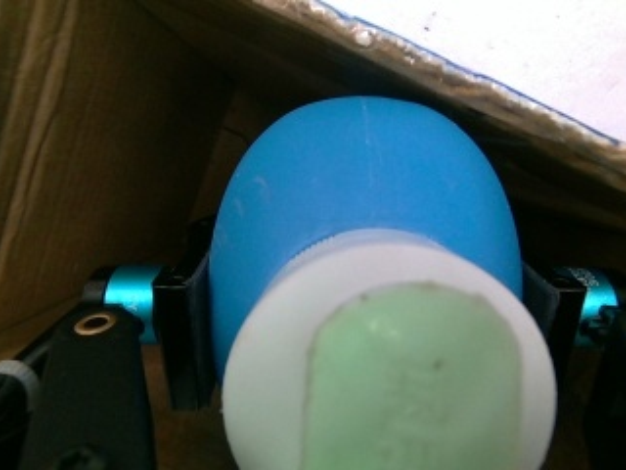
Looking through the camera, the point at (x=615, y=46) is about 8 inches away.
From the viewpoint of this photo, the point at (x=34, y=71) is 3 inches away.
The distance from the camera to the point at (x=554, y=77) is 8 inches.
